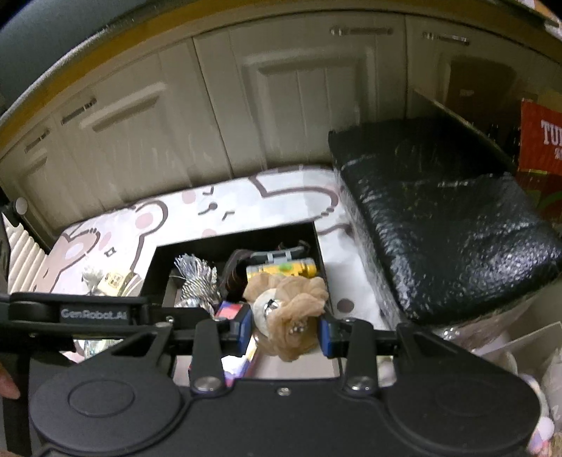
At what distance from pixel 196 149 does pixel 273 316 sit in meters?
0.412

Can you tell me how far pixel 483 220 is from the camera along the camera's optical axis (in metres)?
0.195

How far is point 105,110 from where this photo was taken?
34.3 centimetres

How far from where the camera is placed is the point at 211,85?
1.156ft

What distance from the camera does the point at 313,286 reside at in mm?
117

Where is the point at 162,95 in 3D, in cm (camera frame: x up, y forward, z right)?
(24.6, 35.0, -21.0)

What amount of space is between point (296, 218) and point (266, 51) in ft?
0.872

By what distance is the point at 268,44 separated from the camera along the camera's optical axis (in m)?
0.311

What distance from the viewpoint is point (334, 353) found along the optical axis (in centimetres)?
9.1

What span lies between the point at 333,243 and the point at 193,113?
31.3cm

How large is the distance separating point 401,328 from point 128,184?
0.541 metres

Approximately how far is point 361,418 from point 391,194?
0.768 feet

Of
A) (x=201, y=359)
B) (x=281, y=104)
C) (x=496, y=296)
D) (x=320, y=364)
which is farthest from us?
(x=281, y=104)

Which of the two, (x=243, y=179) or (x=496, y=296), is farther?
(x=243, y=179)

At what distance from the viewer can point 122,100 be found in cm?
33.9

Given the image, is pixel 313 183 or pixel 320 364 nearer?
pixel 320 364

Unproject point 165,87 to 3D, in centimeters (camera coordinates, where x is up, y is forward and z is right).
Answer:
(25.6, 34.1, -20.2)

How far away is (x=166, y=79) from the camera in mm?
333

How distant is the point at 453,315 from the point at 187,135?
1.503 feet

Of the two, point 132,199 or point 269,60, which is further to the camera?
point 132,199

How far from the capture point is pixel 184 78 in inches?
13.26

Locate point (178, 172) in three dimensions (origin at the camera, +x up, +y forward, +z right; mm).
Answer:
(135, 456, -210)

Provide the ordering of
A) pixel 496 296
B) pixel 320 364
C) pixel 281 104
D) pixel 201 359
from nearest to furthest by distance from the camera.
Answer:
pixel 201 359
pixel 496 296
pixel 320 364
pixel 281 104
